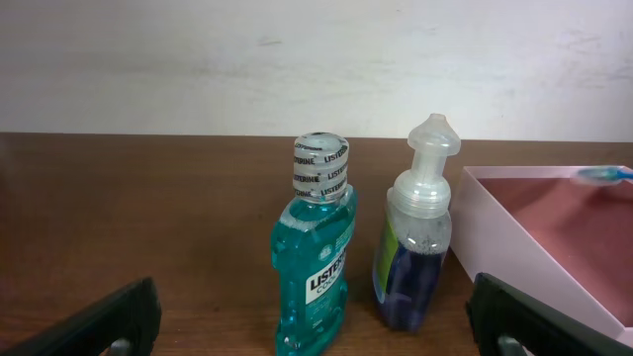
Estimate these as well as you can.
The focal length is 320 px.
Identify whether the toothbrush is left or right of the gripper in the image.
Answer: Right.
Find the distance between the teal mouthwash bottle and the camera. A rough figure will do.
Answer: 0.18 metres.
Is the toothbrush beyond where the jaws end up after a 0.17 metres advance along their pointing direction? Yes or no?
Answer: Yes.
